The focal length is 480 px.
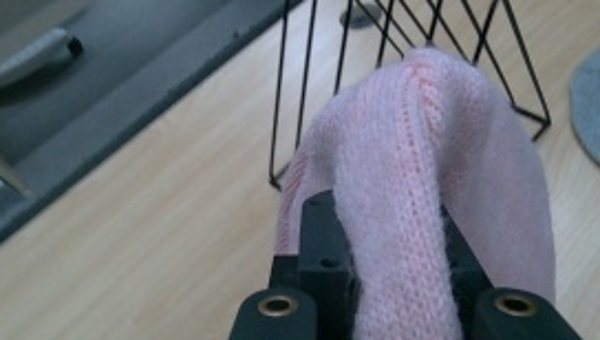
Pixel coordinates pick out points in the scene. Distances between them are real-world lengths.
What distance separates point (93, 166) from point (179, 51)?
49.7cm

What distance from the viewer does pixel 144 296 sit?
1.291 feet

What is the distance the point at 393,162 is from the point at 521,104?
37.9cm

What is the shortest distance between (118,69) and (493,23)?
1446 mm

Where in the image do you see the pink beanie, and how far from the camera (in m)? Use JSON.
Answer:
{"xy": [426, 215], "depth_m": 0.083}

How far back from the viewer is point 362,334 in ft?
0.253

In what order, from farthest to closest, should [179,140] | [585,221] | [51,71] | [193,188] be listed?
[51,71]
[179,140]
[193,188]
[585,221]

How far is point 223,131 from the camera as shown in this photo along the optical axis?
0.493 m

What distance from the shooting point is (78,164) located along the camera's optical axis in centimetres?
142.7

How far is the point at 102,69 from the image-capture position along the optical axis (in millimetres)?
1694

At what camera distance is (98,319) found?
0.392 meters

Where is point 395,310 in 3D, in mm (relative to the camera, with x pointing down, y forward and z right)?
(23, 76, 16)

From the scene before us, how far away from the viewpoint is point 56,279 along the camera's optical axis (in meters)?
0.428

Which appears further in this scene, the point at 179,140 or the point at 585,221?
the point at 179,140

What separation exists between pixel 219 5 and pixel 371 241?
1.816 metres

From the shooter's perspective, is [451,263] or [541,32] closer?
[451,263]

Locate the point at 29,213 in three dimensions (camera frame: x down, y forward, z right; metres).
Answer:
(0.122, 1.353, -0.755)

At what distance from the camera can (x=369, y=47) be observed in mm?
518
